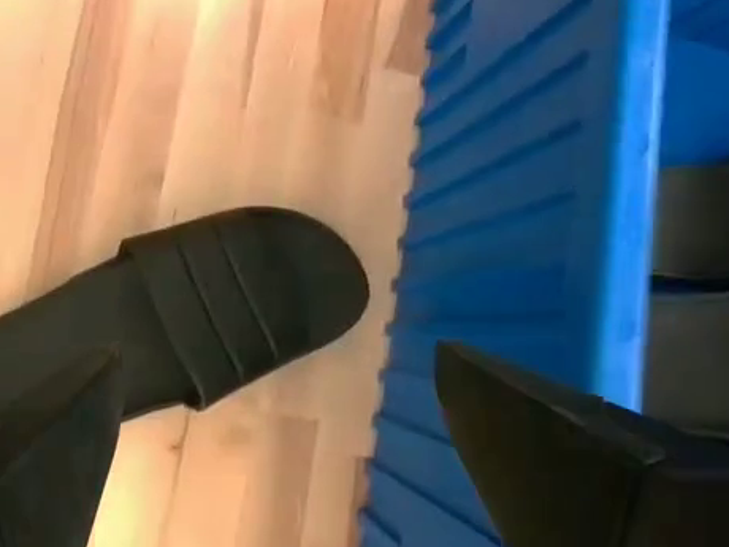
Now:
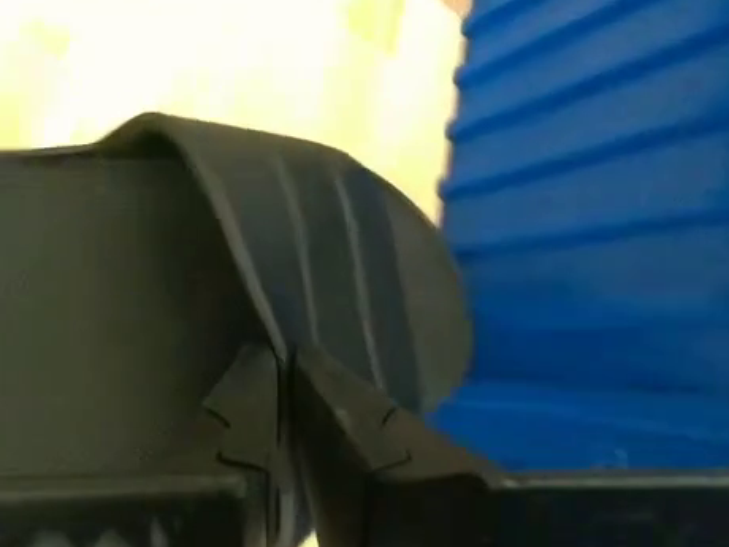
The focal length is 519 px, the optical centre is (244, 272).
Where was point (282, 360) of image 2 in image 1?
on the gripper
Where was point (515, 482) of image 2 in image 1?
on the gripper
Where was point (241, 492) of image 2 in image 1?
on the gripper
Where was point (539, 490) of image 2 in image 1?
on the gripper
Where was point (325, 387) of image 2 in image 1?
on the gripper
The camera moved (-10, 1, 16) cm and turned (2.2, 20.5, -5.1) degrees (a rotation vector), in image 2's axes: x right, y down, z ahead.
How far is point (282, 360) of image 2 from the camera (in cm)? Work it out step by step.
Match in image 1: it moves with the camera, so can't triangulate
Depth: about 9.6 cm
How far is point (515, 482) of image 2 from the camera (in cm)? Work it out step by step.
Match in image 1: it moves with the camera, so can't triangulate
Depth: about 3.6 cm
